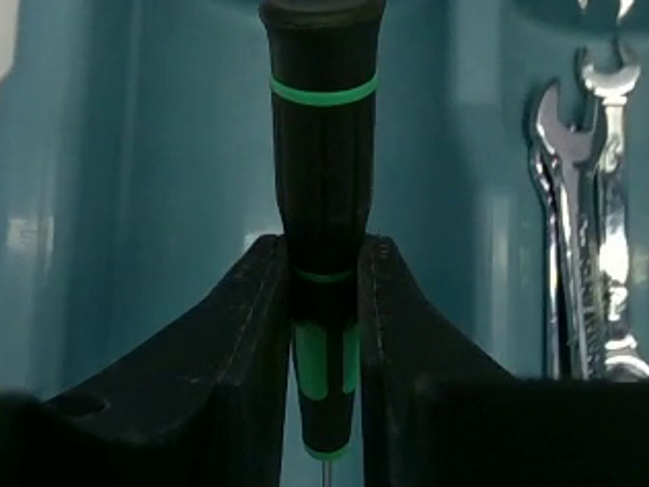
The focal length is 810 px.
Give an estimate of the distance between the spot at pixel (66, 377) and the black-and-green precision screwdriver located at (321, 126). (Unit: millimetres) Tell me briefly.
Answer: My estimate is 126mm.
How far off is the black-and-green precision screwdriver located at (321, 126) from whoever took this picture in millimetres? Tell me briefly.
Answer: 122mm from the camera.
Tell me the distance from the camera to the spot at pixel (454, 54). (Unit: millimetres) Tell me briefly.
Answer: Looks like 264mm.
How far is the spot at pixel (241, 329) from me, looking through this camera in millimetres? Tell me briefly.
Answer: I'd estimate 100mm.
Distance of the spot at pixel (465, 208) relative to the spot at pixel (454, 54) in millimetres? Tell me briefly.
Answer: They're about 58mm apart.
